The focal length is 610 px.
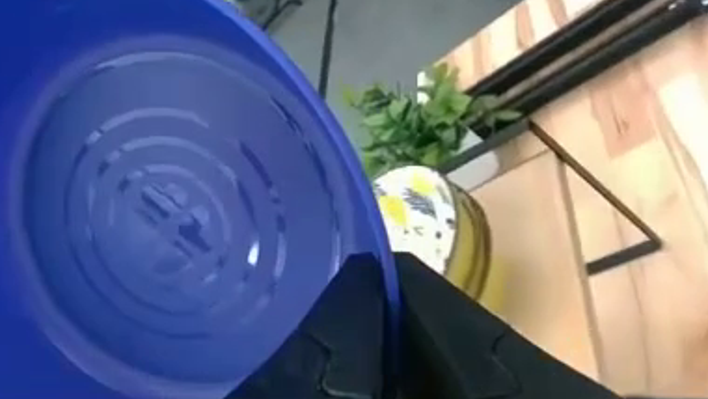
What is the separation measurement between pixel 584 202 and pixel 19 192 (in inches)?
20.62

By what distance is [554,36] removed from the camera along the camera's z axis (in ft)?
2.292

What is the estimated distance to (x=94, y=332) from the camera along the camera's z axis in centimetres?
15.6

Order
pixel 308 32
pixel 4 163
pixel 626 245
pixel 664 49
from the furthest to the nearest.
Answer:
pixel 308 32 > pixel 664 49 > pixel 626 245 > pixel 4 163

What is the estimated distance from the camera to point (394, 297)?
0.294 feet

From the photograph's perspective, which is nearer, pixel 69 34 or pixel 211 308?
pixel 69 34

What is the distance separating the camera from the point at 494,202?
437 mm

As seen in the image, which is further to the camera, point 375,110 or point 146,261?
point 375,110

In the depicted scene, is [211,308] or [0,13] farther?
[211,308]

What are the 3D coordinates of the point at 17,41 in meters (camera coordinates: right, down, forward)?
(-0.074, -0.034, 0.127)

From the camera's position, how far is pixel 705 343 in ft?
1.435

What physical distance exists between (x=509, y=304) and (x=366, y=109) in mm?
310

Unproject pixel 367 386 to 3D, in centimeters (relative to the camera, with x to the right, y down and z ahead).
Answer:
(0.1, 1.9, 6.3)

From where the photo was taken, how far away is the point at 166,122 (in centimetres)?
13.8

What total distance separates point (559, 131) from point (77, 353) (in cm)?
58.1

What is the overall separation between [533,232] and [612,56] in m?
0.325

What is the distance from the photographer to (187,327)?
0.152 m

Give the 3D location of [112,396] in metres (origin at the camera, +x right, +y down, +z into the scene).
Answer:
(-0.062, 0.050, 0.153)

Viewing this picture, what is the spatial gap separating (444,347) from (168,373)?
0.341 ft

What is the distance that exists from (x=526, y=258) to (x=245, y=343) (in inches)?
10.99

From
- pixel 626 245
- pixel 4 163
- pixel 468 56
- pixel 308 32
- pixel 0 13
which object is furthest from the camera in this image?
pixel 308 32

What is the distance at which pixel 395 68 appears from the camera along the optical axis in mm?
2572

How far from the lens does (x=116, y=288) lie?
15.2 cm
